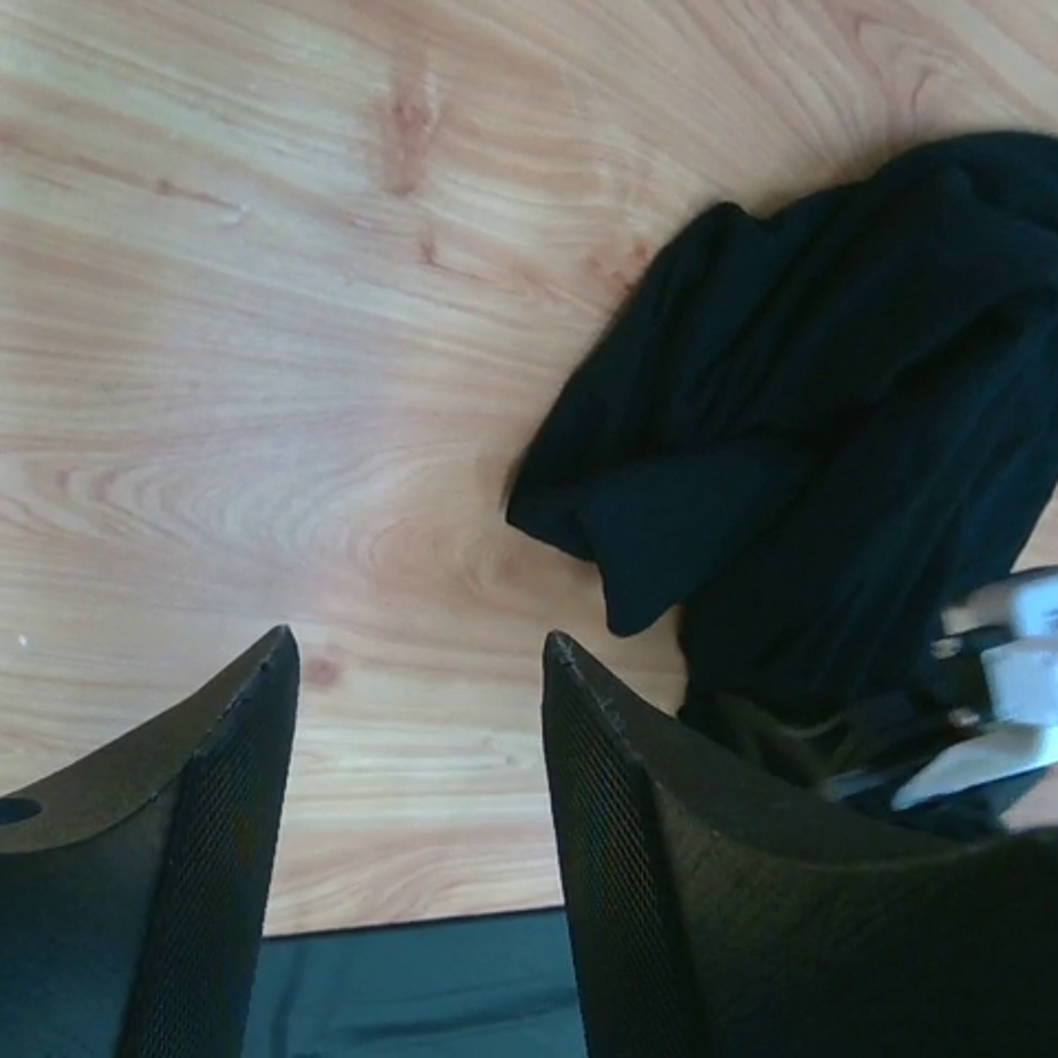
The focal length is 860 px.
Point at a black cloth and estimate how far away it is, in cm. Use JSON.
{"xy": [818, 428], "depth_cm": 32.5}
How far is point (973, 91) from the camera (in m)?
0.32
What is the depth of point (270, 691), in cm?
11.7
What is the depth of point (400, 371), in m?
0.26
